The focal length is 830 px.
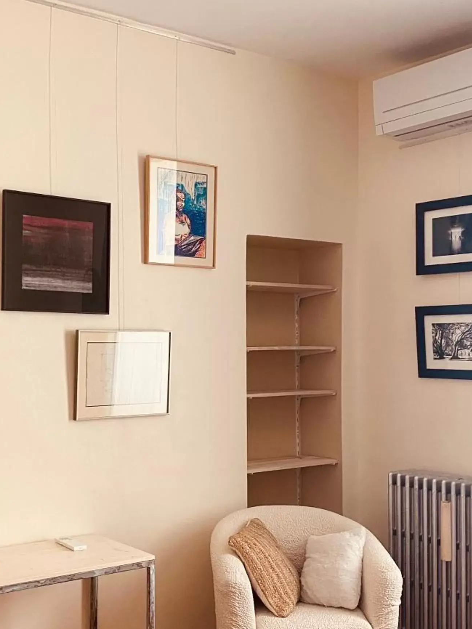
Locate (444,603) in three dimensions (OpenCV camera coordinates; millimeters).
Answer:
(1020, 1418, 4043)

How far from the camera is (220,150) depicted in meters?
4.24

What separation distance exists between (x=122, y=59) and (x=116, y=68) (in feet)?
0.20

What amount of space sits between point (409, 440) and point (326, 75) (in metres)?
2.07

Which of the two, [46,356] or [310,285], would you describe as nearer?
[46,356]

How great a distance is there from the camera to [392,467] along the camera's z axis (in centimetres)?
461

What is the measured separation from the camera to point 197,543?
4.06 m

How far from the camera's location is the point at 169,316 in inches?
158

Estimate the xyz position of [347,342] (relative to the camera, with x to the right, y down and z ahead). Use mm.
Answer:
(632, 162, 4759)

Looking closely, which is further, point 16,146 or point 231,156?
point 231,156

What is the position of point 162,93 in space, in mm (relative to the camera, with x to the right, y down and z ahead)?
(-357, -1057, 4034)

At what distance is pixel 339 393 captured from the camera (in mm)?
4725

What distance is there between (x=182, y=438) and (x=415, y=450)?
1308mm

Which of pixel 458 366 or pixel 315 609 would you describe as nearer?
pixel 315 609

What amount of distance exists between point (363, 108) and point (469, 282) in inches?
49.8

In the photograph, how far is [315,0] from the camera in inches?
148

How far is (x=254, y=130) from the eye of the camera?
4.40 meters

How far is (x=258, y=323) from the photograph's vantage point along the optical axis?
4.79 metres

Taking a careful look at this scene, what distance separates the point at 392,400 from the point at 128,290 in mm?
1660

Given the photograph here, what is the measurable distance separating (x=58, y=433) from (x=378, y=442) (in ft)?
6.32

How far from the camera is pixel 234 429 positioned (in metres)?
4.26
